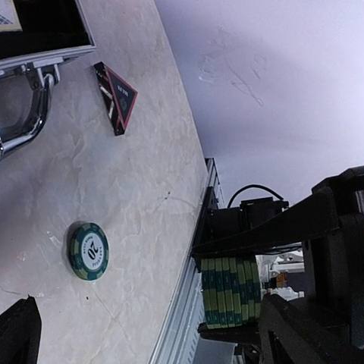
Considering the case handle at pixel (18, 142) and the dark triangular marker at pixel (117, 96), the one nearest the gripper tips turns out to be the case handle.
